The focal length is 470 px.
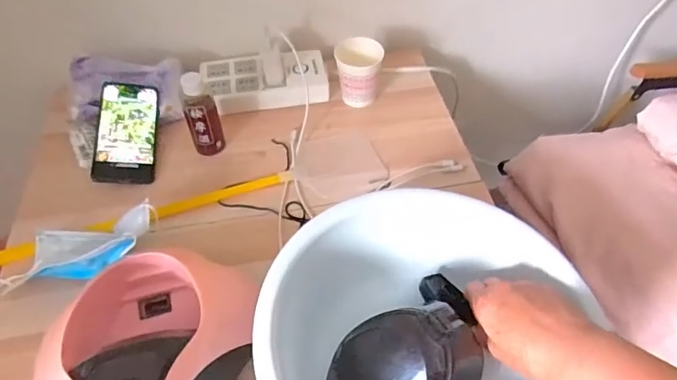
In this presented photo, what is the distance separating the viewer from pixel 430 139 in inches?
26.86

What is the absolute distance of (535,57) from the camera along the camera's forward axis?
937mm

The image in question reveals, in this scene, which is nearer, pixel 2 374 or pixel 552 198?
pixel 2 374

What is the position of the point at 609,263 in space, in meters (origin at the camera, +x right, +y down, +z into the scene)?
(0.380, 0.103, 0.665)

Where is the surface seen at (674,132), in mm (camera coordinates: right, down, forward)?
(525, -89, 742)

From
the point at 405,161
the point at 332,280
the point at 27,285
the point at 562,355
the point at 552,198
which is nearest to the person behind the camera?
the point at 562,355

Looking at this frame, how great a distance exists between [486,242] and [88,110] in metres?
0.585

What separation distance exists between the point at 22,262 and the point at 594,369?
614mm

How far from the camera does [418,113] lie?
72.3 centimetres

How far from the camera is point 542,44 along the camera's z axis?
92.1 cm

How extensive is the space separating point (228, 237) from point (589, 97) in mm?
763

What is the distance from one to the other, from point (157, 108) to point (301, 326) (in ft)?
1.398

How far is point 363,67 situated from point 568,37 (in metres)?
0.476

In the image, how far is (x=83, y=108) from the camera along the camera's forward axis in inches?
27.39

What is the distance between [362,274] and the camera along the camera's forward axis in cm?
49.4

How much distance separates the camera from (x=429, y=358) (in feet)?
1.246

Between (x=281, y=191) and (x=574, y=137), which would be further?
(x=574, y=137)

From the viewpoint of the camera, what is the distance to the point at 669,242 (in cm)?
64.6

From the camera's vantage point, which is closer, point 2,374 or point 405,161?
point 2,374

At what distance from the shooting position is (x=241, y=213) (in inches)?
23.60

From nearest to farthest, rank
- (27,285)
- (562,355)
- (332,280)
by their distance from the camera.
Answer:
1. (562,355)
2. (332,280)
3. (27,285)

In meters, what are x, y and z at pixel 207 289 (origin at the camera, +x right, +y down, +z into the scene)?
(-0.136, 0.103, 0.491)

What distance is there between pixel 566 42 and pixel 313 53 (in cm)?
49.7
